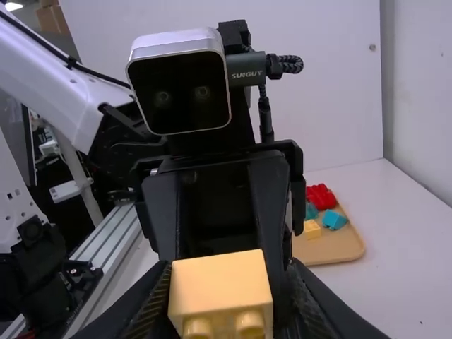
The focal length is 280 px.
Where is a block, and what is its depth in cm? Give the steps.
Location: (220, 293)
Endpoints: (169, 294), (270, 294)
Size in the image = 270 − 169 = 101 px
Physical size ≈ 3.1 cm
Depth = focal length × physical size / size in the image = 280 × 3.1 / 101 = 8.6 cm
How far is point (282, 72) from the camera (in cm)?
13.0
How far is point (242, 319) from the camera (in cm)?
8.3
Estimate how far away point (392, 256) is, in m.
0.454
